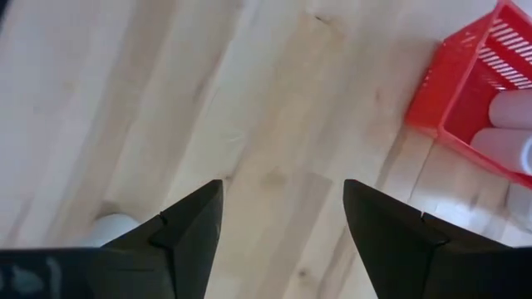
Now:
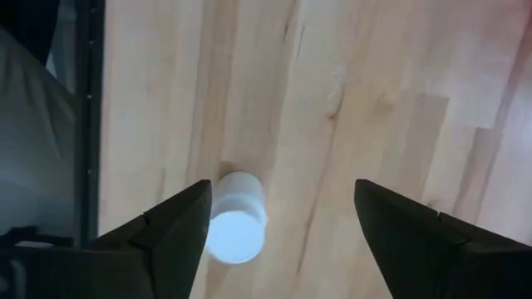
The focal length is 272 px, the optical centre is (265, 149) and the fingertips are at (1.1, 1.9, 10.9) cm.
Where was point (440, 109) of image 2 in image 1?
[324, 190]
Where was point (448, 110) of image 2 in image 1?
[330, 192]
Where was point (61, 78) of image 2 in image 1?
out of view
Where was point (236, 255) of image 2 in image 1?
out of view
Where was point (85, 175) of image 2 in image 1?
out of view
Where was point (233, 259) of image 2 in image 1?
out of view
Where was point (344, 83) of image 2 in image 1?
[244, 149]
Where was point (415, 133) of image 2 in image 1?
[299, 207]
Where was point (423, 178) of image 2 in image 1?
[300, 251]
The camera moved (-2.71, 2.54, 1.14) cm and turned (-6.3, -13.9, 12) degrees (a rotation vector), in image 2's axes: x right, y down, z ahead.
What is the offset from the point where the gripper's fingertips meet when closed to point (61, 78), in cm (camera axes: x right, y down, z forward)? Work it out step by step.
Match in image 1: out of view, so can't triangulate
Estimated depth ≈ 20.7 cm
Right of the camera ≈ -15.8 cm
Down from the camera ≈ -5.4 cm
Offset = (right, down, depth) - fingertips = (-15.8, -5.4, 20.7) - (1.1, 1.9, 10.9) = (-16.9, -7.3, 9.8) cm
Between the fingers? no
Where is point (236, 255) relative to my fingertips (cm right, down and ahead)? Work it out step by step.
Match in image 1: out of view, so can't triangulate
Estimated depth ≈ 16.2 cm
Right of the camera = (x - centre x) * depth / focal length = (236 - 265) * 16.2 / 272 = -1.7 cm
Down from the camera = (y - centre y) * depth / focal length = (255 - 149) * 16.2 / 272 = 6.3 cm
Offset = (right, down, depth) - fingertips = (-1.7, 6.3, 16.2) - (1.1, 1.9, 10.9) = (-2.8, 4.4, 5.3) cm
Between the fingers? no
